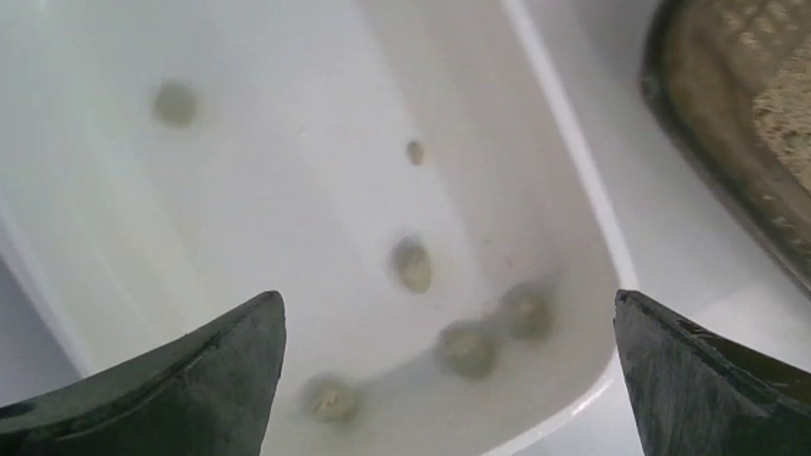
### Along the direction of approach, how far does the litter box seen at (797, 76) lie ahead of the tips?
21 cm

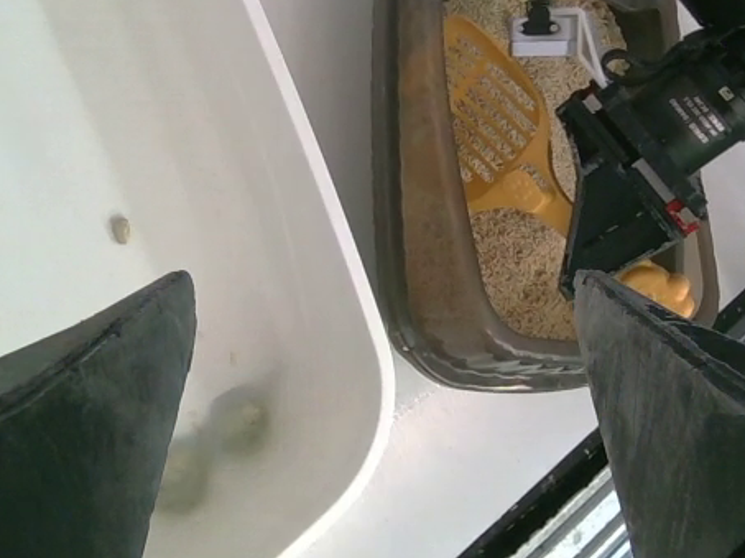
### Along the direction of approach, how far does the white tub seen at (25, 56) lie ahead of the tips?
21 cm

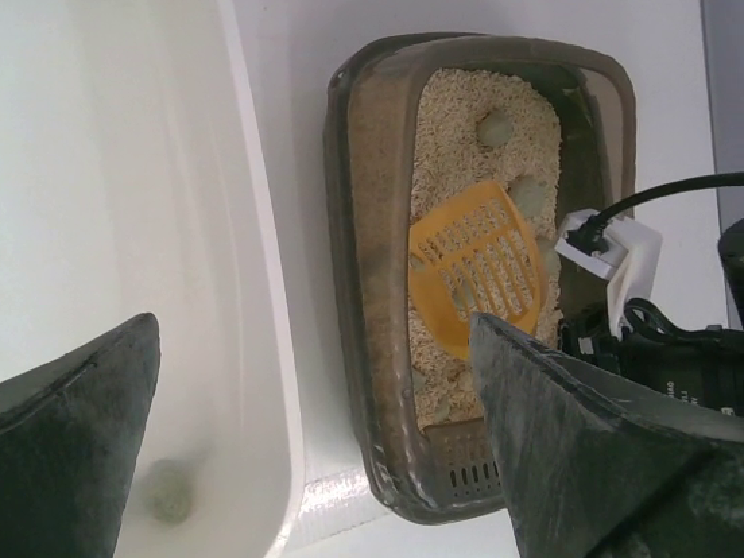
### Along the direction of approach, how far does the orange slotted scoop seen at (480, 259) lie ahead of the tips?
21 cm

